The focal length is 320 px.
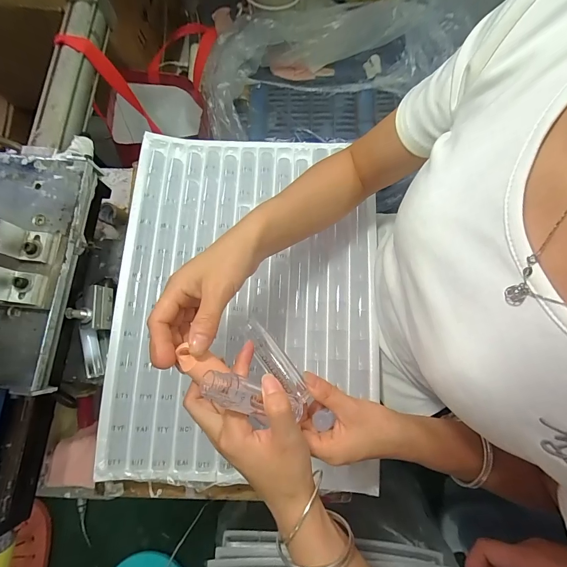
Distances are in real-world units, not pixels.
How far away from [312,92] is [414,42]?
0.255 meters

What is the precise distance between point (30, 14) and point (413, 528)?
1.361 metres

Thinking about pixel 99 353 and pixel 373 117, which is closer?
pixel 99 353

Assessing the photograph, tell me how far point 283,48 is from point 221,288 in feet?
2.470

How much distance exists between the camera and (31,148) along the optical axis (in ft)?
1.369

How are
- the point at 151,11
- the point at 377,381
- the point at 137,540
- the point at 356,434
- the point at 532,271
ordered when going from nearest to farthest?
the point at 532,271 < the point at 356,434 < the point at 377,381 < the point at 151,11 < the point at 137,540

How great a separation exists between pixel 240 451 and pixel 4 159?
415 millimetres

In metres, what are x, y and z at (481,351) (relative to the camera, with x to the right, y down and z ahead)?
(0.121, 0.041, 0.195)

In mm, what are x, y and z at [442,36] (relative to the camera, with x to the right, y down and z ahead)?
(329, -512, 664)

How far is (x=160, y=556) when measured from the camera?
3.150 ft

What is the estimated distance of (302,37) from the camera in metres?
0.746

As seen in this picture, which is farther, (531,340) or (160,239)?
(160,239)

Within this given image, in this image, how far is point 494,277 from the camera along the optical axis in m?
0.191

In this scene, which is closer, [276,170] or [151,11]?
[276,170]

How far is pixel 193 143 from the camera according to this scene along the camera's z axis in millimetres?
479

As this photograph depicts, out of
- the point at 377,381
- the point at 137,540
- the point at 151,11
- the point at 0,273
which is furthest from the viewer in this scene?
the point at 137,540

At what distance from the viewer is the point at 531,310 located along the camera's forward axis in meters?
0.175

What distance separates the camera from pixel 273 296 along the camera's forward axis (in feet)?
1.394

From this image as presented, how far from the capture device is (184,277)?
261 millimetres

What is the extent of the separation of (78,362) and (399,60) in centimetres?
93.5

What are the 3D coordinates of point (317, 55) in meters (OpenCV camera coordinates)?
(0.083, -0.562, 0.787)

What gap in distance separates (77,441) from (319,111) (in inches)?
33.79

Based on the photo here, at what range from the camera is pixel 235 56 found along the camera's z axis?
72.2 cm
